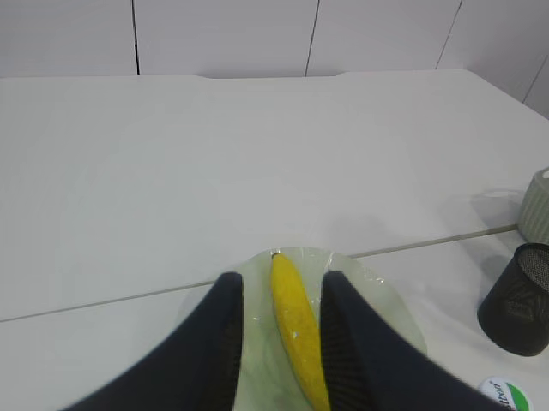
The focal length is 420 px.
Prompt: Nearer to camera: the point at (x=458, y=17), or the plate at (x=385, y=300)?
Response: plate at (x=385, y=300)

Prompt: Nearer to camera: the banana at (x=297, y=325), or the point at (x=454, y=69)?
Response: banana at (x=297, y=325)

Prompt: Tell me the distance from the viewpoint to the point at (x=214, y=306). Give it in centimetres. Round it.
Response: 9

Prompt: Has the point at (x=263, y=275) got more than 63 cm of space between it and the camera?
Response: No.

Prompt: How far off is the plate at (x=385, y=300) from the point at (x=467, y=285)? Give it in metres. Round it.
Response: 0.16

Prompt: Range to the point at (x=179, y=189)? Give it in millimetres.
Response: 651

